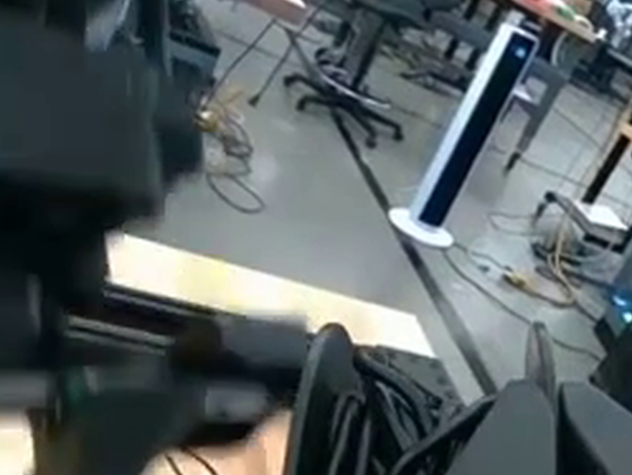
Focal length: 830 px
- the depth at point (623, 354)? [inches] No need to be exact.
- 105in
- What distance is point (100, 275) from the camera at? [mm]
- 214mm
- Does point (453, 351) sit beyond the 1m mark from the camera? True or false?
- True
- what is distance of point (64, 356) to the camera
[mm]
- 211mm
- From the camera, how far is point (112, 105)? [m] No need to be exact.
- 0.18m
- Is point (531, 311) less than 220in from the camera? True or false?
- True
